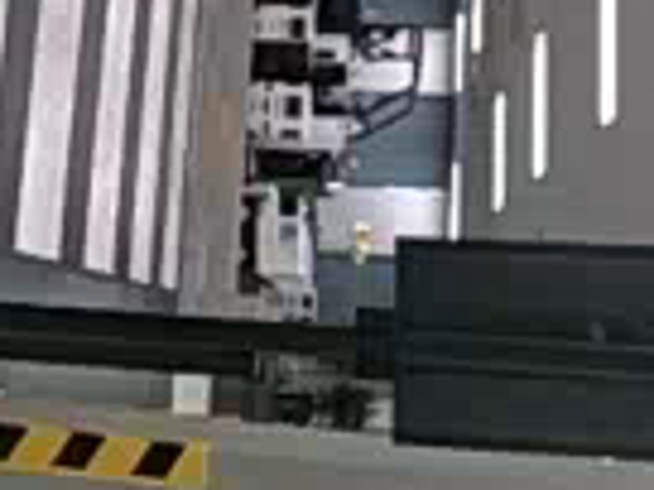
The surface at (387, 136) has a depth from the camera of 10.7 m.
Relative to the camera, the surface at (560, 319) sits at a depth of 1.7 m.
The distance of the surface at (420, 2) from the surface at (387, 136) is about 1.7 m.
Of the surface at (420, 2) and the surface at (98, 69), the shallower in depth is the surface at (98, 69).
When the surface at (565, 247) and the surface at (238, 170) are compared by distance to the camera, the closer is the surface at (565, 247).
The surface at (540, 386) lies at a distance from the surface at (238, 170) of about 6.4 m.
The surface at (98, 69) and the surface at (565, 247) sit about 2.9 m from each other.
